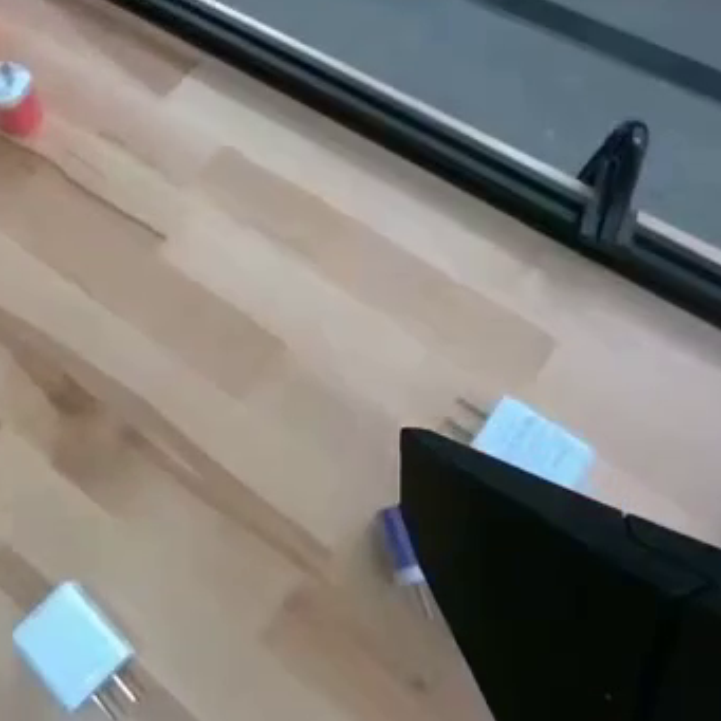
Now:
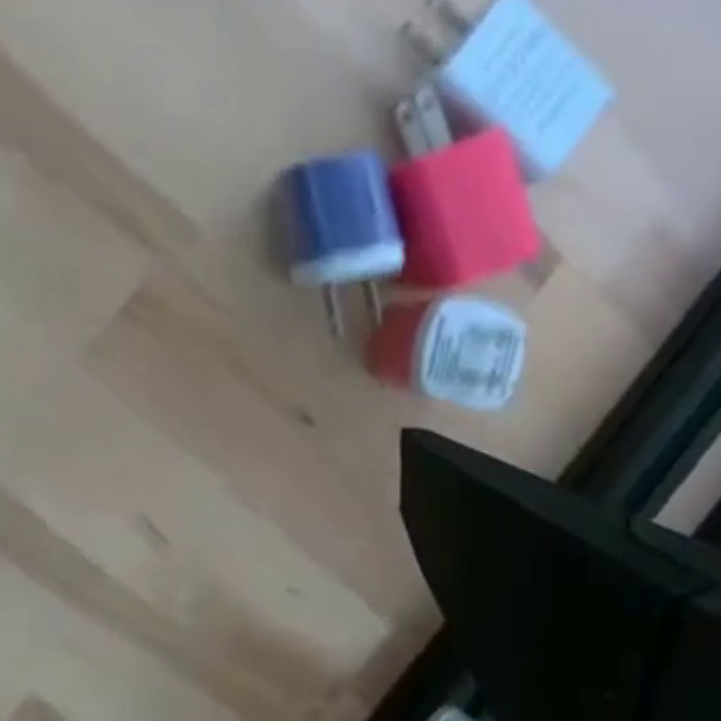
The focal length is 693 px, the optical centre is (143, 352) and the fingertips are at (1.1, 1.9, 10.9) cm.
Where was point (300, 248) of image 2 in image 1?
[395, 560]
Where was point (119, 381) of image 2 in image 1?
[284, 656]
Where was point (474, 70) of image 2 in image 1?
[494, 442]
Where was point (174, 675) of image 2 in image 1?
out of view
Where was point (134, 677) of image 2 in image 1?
out of view
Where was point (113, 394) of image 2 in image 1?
[281, 665]
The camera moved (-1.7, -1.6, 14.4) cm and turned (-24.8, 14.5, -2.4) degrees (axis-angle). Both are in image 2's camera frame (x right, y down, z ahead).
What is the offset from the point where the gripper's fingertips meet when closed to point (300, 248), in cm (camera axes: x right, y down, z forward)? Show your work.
In image 1: (395, 560)
Lens distortion: small
Without the rotation = (395, 560) rotated by (24.8, -14.5, 2.4) degrees = (200, 255)
Disparity in x = 200 - 300 = -100 px
Pixels from centre = 200 - 143 = 57 px
Depth = (focal length * move right - pixels from centre * move ahead) / disparity = (693 * (-1.7) - 57 * 14.4) / (-100) = (-1178.1 - 820.8) / (-100) = -1998.9 / (-100) = 20.0 cm
Right of the camera = (x - centre x) * depth / focal length = (300 - 143) * 20.0 / 693 = 4.5 cm
Down from the camera = (y - centre y) * depth / focal length = (248 - 352) * 20.0 / 693 = -3.0 cm
From the fingertips = (right, down, depth) - fingertips = (4.5, -3.0, 20.0) - (1.1, 1.9, 10.9) = (3.4, -4.9, 9.1) cm
Between the fingers? no
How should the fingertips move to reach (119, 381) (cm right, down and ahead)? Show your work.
In image 1: (284, 656)
Lens distortion: too large to triangulate
Estimated depth ~ 21.4 cm
Right of the camera = (x - centre x) * depth / focal length = (119 - 143) * 21.4 / 693 = -0.7 cm
Down from the camera = (y - centre y) * depth / focal length = (381 - 352) * 21.4 / 693 = 0.9 cm
From the fingertips = (right, down, depth) - fingertips = (-0.7, 0.9, 21.4) - (1.1, 1.9, 10.9) = (-1.8, -1.0, 10.5) cm
Between the fingers? no
